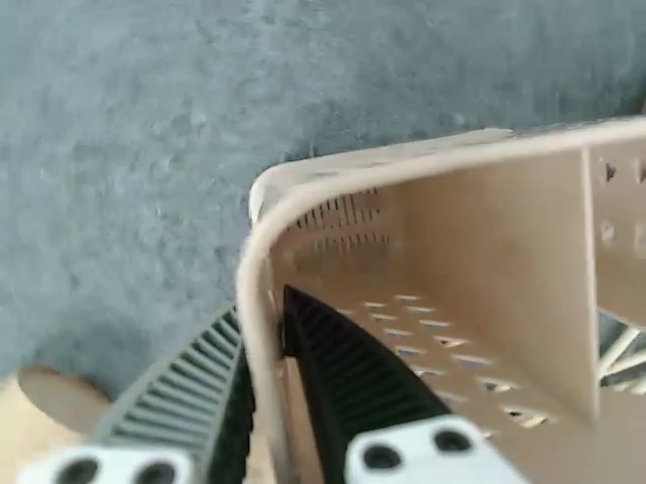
Where along the depth axis is the point at (173, 43), counting from the camera? Tell me briefly. -> Around 218 mm.
How far away from the viewer does the point at (531, 70) sit? Tell me briefly. -> Somewhere near 231 mm.
how far is it the point at (214, 123) to the point at (16, 28)
Answer in a sentence. -> They're about 99 mm apart.
Please tell me the depth of the point at (152, 309) as seen from the camera. Tell me briefly. -> About 229 mm.
What distance separates the point at (78, 123) from the camera? Tell me briefly. -> Roughly 221 mm.
camera to the point at (214, 123) distance pls
Tell me briefly. -> Estimated at 226 mm.
Q: distance between the point at (526, 118) and the point at (173, 43)? Answer in a sentence. -> The distance is about 179 mm.
